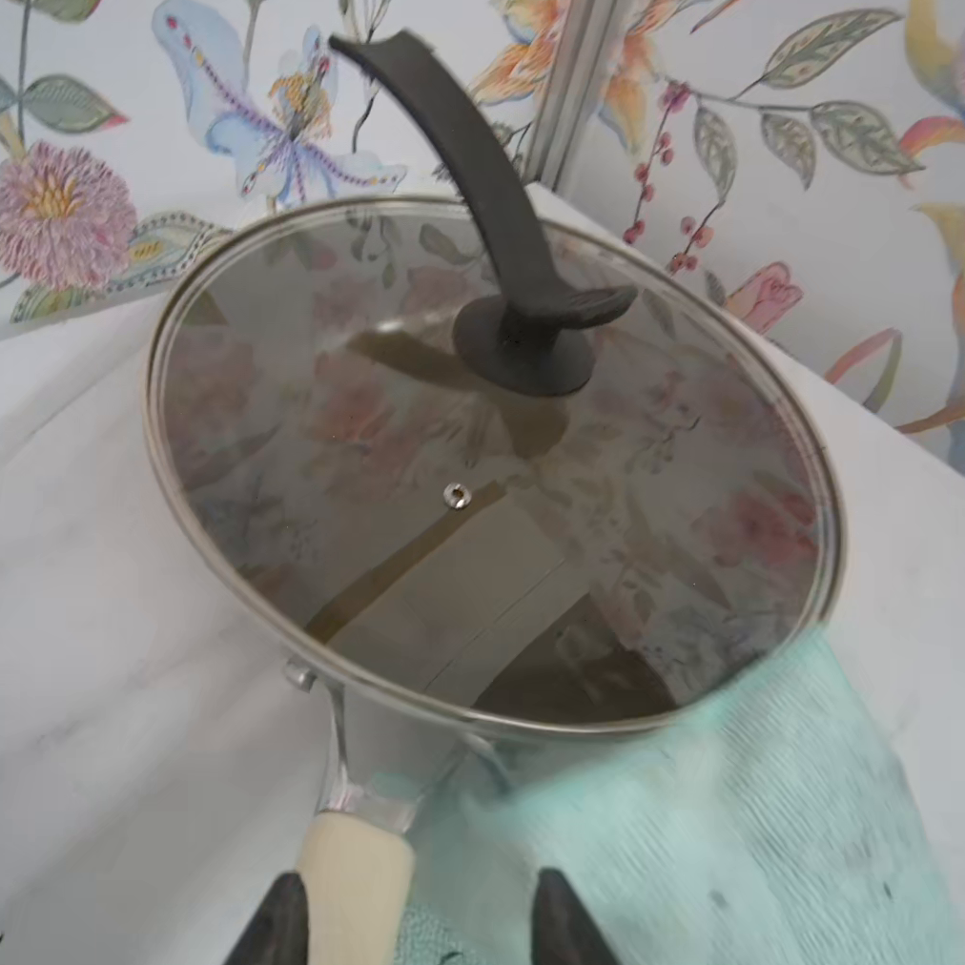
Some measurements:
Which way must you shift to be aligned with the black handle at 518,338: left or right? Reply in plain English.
Relative to the gripper, the black handle at 518,338 is on the right.
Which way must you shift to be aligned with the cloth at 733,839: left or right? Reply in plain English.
Relative to the gripper, the cloth at 733,839 is on the right.
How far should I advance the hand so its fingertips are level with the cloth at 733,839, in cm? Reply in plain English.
The approach-axis offset between the TCP and the cloth at 733,839 is 4.8 cm.
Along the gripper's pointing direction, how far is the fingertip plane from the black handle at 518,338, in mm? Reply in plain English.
Depth-wise, along the approach, the black handle at 518,338 lies in front of the fingers by 199 mm.
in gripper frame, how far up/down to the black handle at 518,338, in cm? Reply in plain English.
The gripper's vertical error to the black handle at 518,338, expressed in its own frame, is 4.2 cm up.
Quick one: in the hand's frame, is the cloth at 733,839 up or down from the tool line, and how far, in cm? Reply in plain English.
The TCP, moving up or down in the gripper's frame to center on the cloth at 733,839, needs to go 4.3 cm down.
